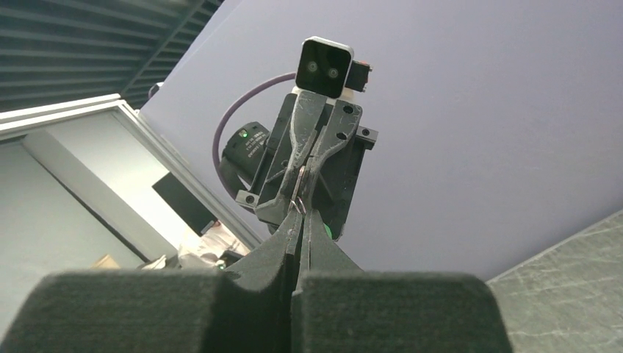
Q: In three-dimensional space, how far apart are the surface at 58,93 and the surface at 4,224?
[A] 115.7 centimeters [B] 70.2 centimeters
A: A
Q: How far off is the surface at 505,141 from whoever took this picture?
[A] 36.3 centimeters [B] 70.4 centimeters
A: B
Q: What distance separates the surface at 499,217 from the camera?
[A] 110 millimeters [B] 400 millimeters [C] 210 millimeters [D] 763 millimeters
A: D
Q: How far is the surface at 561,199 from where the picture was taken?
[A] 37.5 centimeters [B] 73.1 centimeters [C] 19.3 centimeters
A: B
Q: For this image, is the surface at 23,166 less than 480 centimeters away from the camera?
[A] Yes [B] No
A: A
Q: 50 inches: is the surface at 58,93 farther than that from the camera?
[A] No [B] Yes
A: B
